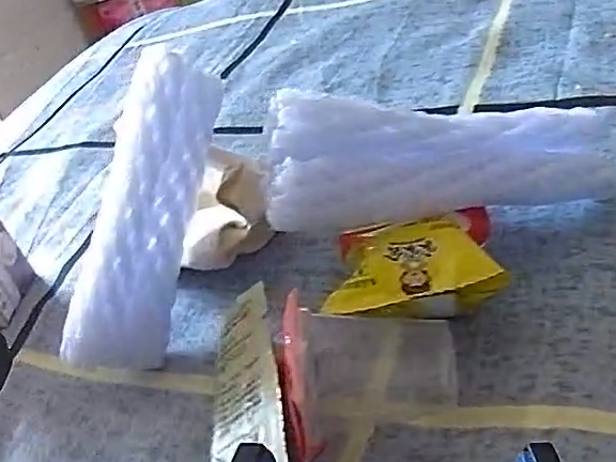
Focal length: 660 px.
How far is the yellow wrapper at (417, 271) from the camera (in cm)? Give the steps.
Real size ~ 4.2 cm
Edge pixels: (340, 286), (490, 257)
Apparent size = sqrt((490 - 340)**2 + (286 - 257)**2) = 153 px
Depth = focal length * real size / apparent size = 660 * 4.2 / 153 = 18.1 cm
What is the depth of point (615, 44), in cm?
29.3
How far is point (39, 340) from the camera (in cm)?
24.8
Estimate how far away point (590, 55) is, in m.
0.289
